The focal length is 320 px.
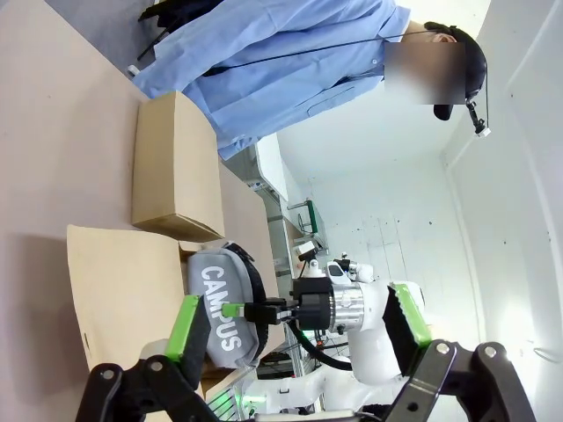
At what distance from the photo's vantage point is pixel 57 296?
301mm

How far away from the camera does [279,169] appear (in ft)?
6.160

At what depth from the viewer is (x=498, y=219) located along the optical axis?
2541 millimetres

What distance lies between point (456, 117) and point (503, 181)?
1.013m

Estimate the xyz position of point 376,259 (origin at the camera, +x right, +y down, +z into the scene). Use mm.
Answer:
(1047, 488, 3404)

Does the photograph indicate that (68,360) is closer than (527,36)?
Yes

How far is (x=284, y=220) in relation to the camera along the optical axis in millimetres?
2126

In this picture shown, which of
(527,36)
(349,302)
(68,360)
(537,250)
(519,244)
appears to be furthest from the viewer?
(519,244)

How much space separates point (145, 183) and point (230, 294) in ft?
0.764

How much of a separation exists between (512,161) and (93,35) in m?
3.127

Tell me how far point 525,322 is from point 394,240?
5.659 feet

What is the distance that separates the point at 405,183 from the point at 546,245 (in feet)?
6.554

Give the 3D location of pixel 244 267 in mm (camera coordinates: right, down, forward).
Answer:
(-62, 86, 520)

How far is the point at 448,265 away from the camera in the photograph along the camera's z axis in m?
3.267

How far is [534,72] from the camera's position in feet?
5.190

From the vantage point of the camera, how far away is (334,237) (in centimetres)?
356.1

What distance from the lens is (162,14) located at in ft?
5.591

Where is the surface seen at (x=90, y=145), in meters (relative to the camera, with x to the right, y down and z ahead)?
(-0.281, -0.103, 0.404)

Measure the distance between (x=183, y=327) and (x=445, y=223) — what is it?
3.848 meters

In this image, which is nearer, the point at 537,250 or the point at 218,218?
the point at 218,218

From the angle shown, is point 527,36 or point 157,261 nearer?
point 157,261

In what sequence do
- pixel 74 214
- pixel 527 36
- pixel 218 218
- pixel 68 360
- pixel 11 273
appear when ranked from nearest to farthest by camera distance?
pixel 11 273 < pixel 68 360 < pixel 74 214 < pixel 218 218 < pixel 527 36

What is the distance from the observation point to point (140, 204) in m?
0.474
